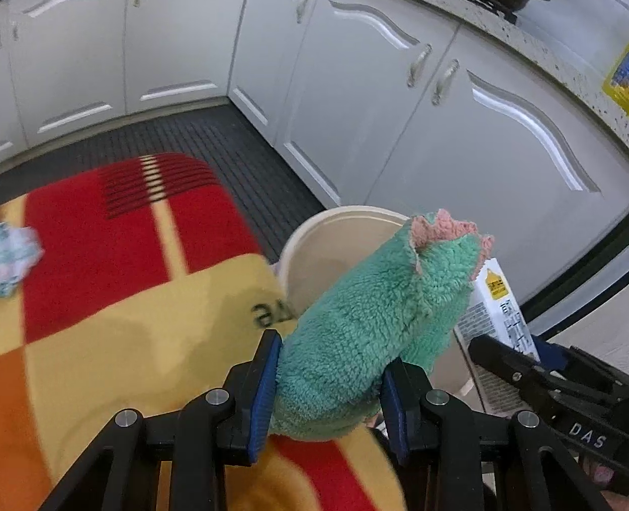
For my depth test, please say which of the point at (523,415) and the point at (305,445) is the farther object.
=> The point at (305,445) is more distant.
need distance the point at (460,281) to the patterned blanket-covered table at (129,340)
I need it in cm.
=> They're about 18.2 centimeters apart.
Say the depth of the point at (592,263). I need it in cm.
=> It's about 37.7 centimeters away.
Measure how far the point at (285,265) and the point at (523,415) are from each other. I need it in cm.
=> Just about 26.2 centimeters.
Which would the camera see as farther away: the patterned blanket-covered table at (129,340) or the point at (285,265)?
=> Farther: the point at (285,265)
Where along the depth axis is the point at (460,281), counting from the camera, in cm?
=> Approximately 9.1 centimeters.
